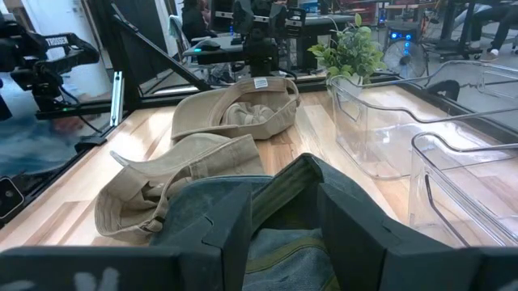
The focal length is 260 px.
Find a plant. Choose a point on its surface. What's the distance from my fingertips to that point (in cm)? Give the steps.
Where the fingertips would meet: at (285, 192), depth ≈ 10.9 cm
Plant: at (351, 56), depth ≈ 58.1 cm
Ahead = object depth − fingertip depth = 58.1 − 10.9 = 47.2 cm
Right of the fingertips ≈ 19.3 cm
Down from the fingertips ≈ -22.0 cm
Distance = √(ahead² + right² + down²) = √(47.2² + 19.3² + (-22.0)²) = 55.5 cm
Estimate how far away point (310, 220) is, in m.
0.28
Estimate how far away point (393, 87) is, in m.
0.69
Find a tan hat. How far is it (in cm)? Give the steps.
Pixel: (251, 108)
Edges: (176, 110), (296, 107)
Apparent span = √((296 − 176)² + (110 − 107)²) = 120 px
Actual span ≈ 26.1 cm
Depth = focal length × actual span / apparent span = 260 × 26.1 / 120 = 56.5 cm
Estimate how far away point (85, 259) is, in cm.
3.5
